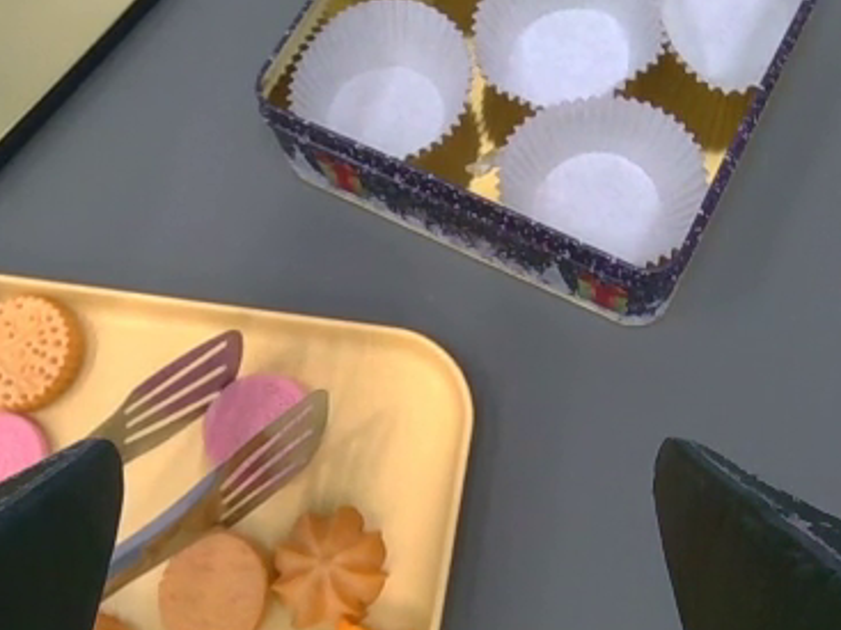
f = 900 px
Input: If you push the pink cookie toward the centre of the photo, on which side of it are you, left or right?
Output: left
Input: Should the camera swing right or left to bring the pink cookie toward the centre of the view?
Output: left
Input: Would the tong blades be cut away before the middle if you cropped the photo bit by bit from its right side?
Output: no
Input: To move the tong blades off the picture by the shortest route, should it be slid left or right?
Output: left
